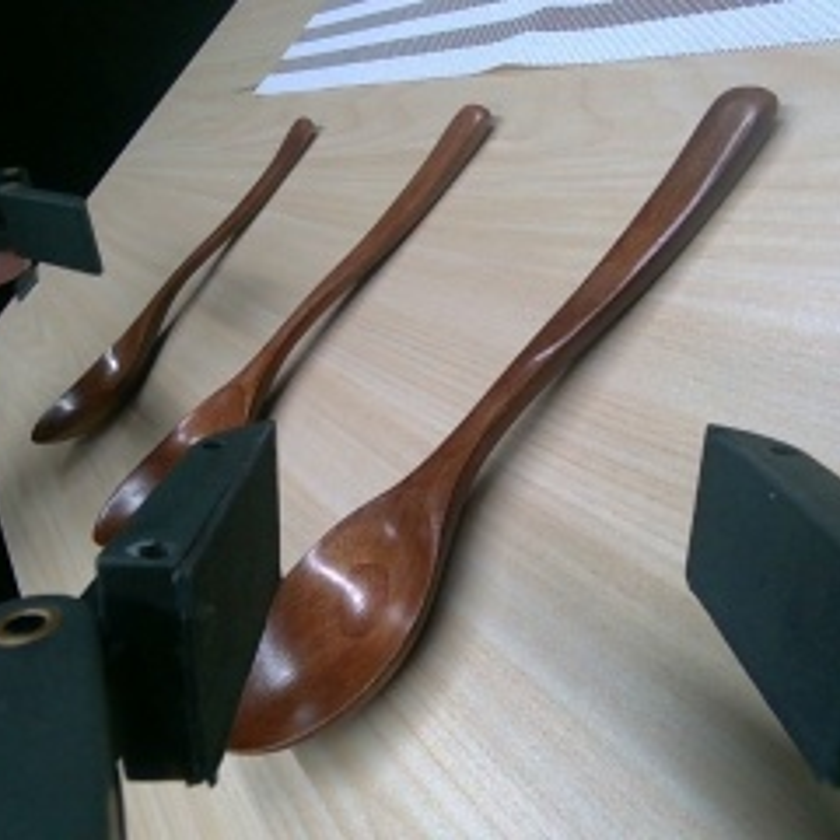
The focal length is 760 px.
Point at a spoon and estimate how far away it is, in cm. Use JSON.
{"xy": [355, 600], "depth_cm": 16.0}
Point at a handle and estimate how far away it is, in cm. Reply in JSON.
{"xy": [726, 145], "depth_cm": 16.4}
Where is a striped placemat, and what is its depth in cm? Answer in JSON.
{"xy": [372, 43], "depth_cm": 35.3}
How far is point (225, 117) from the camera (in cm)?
45.2
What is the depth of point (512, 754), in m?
0.13
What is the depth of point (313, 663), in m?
0.16
